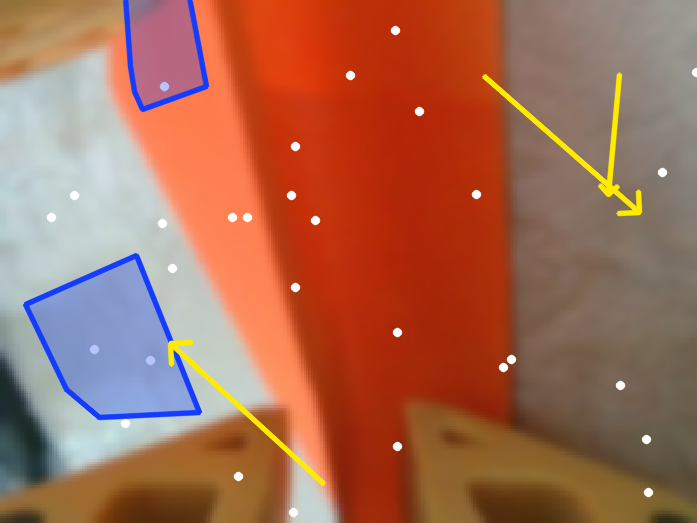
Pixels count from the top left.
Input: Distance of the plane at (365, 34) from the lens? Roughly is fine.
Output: It's about 80 millimeters away.
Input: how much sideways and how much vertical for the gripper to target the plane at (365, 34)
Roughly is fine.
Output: About 2 millimeters to the right and 52 millimeters up.
